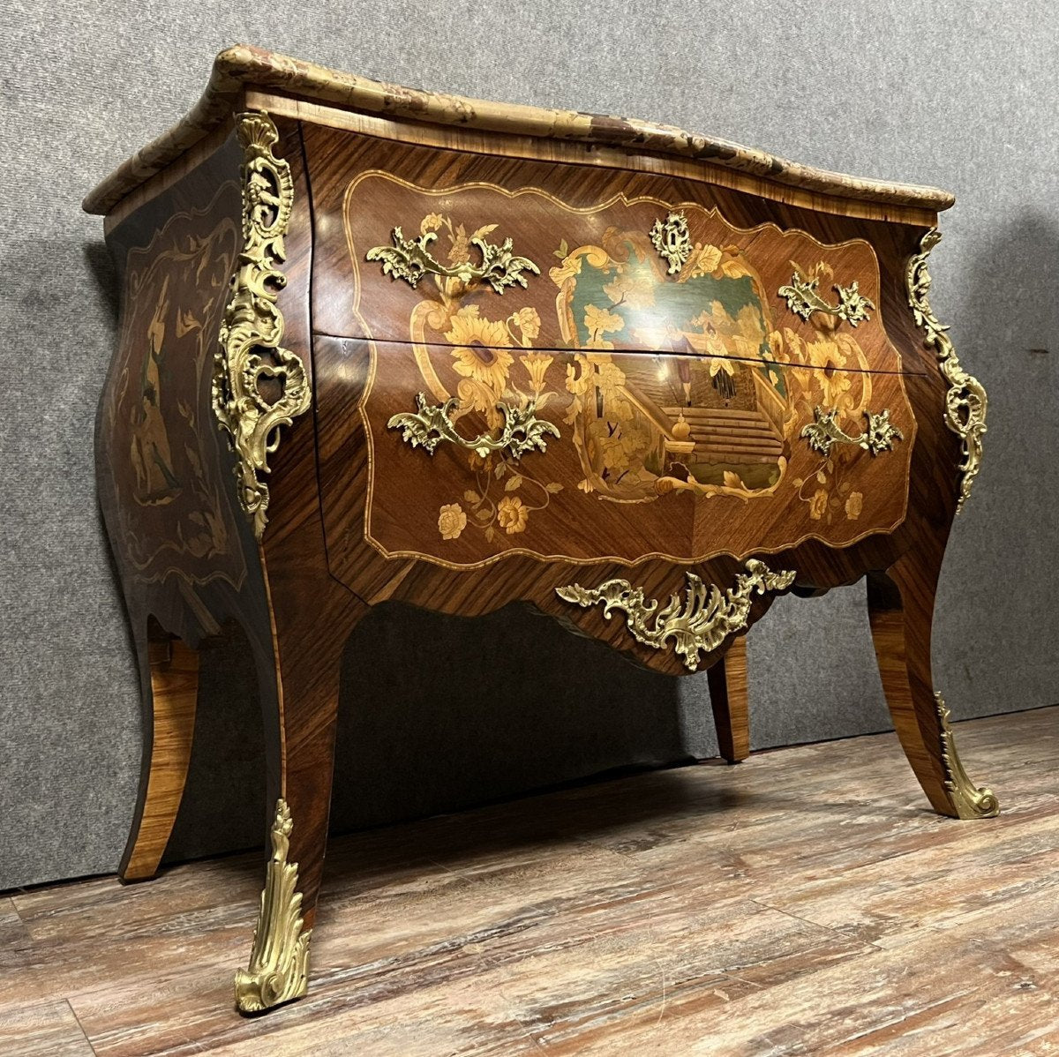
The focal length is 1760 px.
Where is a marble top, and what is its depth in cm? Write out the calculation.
Position in the image: (470, 115)
Edges: (121, 165), (953, 197)
Size in the image = √((953 - 121)² + (197 - 165)²) = 833 px
Actual size ≈ 97.2 cm
Distance = focal length × actual size / size in the image = 1760 × 97.2 / 833 = 205.4 cm
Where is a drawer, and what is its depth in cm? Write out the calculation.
Position in the image: (571, 263)
Edges: (317, 225), (875, 301)
Size in the image = √((875 - 317)² + (301 - 225)²) = 563 px
Actual size ≈ 67.4 cm
Distance = focal length × actual size / size in the image = 1760 × 67.4 / 563 = 210.7 cm
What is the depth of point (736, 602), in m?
2.25
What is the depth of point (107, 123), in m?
2.42
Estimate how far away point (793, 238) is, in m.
2.31
